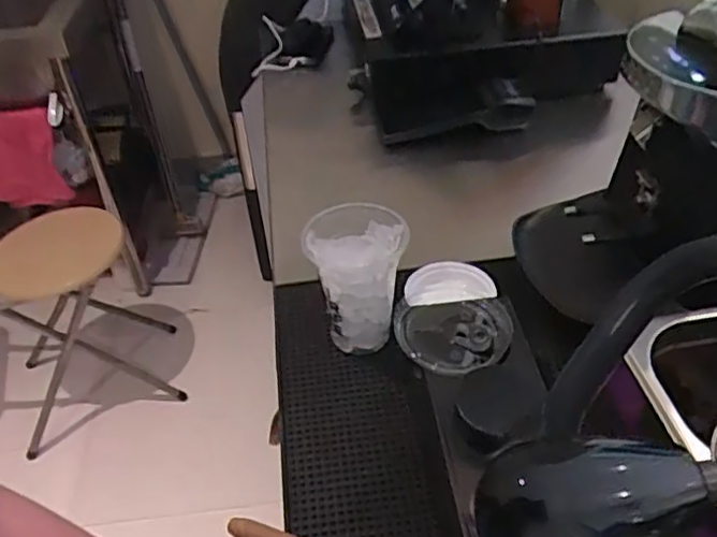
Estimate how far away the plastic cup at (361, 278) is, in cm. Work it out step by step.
Endpoints: (355, 202), (355, 354)
Physical size ~ 14.3 cm
Size in the image = 354 - 202 = 152 px
Focal length ~ 660 px
Depth = focal length * physical size / size in the image = 660 * 14.3 / 152 = 62.1 cm
